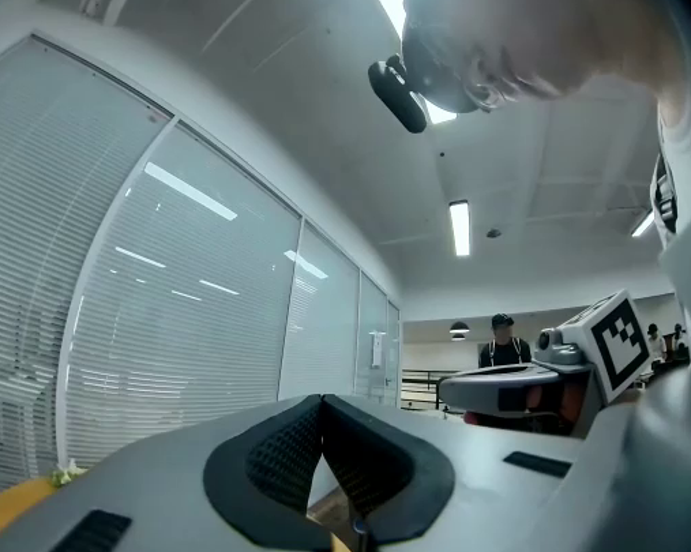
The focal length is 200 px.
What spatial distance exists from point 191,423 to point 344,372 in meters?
1.473

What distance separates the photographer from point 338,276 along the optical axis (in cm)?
209.3

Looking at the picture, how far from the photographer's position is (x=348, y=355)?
202.5 cm

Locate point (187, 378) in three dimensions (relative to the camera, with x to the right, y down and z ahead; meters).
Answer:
(-0.710, 0.458, 0.699)

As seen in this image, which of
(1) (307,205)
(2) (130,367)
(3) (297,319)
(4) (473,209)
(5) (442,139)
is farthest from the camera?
(4) (473,209)

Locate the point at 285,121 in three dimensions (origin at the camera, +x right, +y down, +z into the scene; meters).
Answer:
(-0.523, -1.484, 1.687)

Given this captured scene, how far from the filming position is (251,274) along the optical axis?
114.8 centimetres

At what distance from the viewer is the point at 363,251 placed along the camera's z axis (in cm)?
281.2

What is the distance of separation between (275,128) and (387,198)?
194.5 cm

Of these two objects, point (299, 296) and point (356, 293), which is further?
point (356, 293)

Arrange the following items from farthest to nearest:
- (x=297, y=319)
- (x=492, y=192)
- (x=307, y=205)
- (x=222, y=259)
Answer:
(x=492, y=192), (x=307, y=205), (x=297, y=319), (x=222, y=259)

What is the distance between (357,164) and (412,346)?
575.6cm

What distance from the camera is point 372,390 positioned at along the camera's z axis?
8.135 ft

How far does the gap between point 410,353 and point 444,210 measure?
15.814ft

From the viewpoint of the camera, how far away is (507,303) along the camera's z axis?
3594 mm

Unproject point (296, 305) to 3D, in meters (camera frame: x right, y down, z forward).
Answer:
(-0.356, 0.218, 1.455)

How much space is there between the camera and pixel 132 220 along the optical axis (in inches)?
23.53

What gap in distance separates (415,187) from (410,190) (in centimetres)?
7.4

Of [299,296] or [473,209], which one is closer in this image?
[299,296]

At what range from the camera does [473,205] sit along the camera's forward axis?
10.183ft

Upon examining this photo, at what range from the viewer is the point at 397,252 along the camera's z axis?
4.185 m

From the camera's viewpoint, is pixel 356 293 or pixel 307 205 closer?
pixel 307 205

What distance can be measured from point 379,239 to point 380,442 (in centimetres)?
357.7
